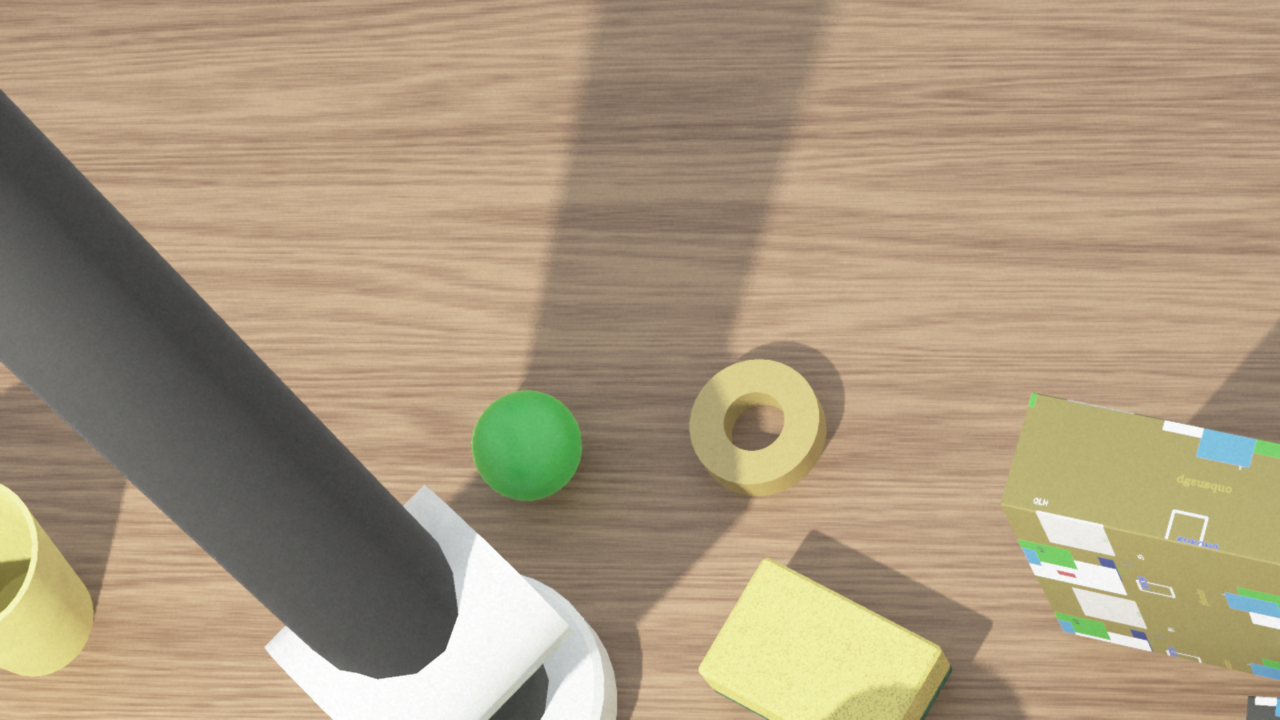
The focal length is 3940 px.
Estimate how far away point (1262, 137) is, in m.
2.02
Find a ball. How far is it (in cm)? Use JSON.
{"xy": [526, 445], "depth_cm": 200.1}
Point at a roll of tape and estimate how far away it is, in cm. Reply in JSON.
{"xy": [773, 459], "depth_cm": 200.4}
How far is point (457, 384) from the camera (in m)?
2.08
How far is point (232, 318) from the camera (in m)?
2.13
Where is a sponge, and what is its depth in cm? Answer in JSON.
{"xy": [820, 655], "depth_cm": 194.3}
